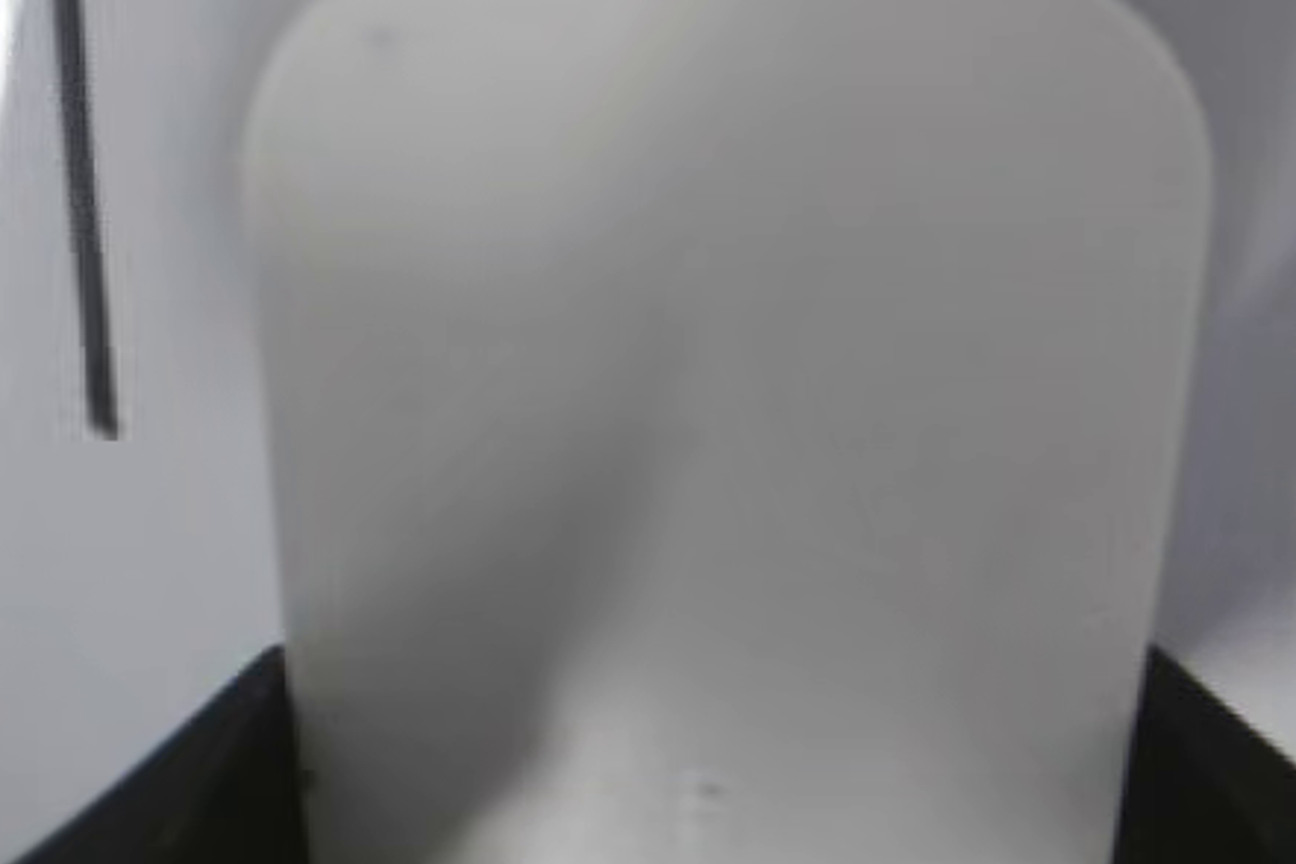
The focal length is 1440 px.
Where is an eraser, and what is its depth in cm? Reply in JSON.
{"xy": [721, 459], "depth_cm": 9.1}
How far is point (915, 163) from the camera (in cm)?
8.4
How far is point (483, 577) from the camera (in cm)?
9.5
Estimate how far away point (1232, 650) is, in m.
0.119
